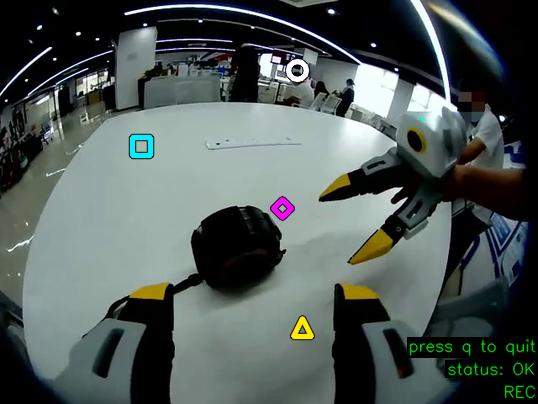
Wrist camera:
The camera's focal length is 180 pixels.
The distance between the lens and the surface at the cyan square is 38 cm.
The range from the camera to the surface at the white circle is 273 cm.
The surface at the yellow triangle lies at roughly 16 cm from the camera.
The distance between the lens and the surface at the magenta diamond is 29 cm.
